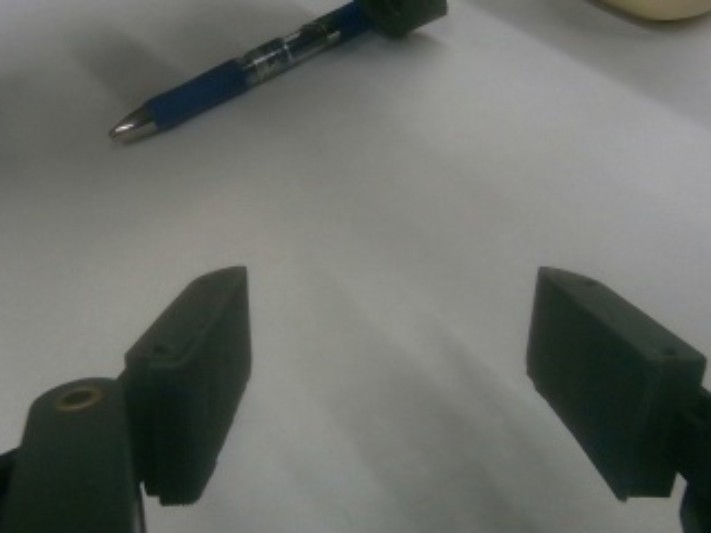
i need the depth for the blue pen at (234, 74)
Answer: 0.182 m
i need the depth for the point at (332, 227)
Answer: 0.155 m
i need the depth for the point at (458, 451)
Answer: 0.120 m
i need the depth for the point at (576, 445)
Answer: 0.119 m
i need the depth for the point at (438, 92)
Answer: 0.184 m
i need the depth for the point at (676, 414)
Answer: 0.066 m
